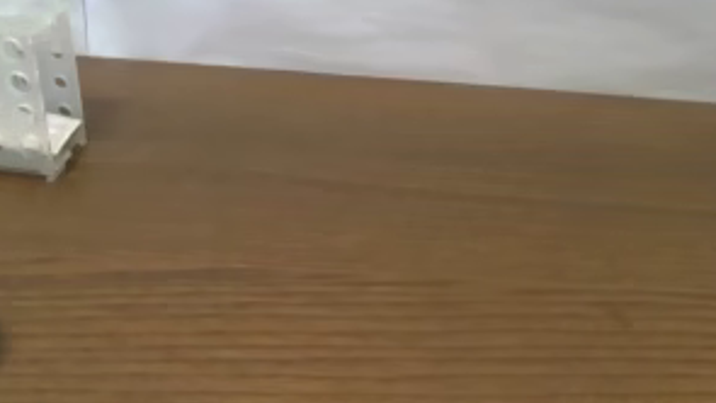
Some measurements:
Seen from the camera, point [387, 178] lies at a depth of 0.503 m.
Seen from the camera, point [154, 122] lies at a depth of 0.548 m.
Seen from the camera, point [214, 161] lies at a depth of 0.508 m.
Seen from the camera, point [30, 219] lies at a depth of 0.440 m.
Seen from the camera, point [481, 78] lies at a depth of 0.638 m.
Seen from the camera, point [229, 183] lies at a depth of 0.485 m.
